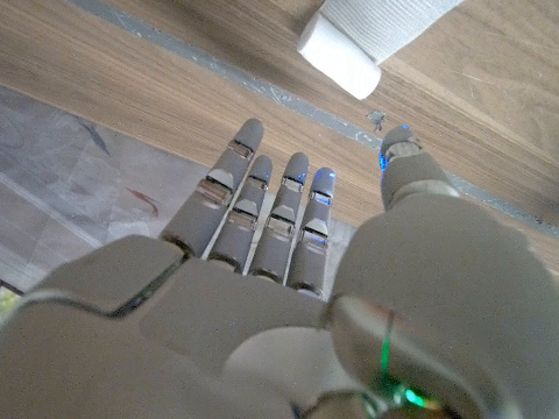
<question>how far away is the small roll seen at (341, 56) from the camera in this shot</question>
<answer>about 15.8 centimeters</answer>
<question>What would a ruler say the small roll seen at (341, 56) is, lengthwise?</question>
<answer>about 5.4 centimeters</answer>
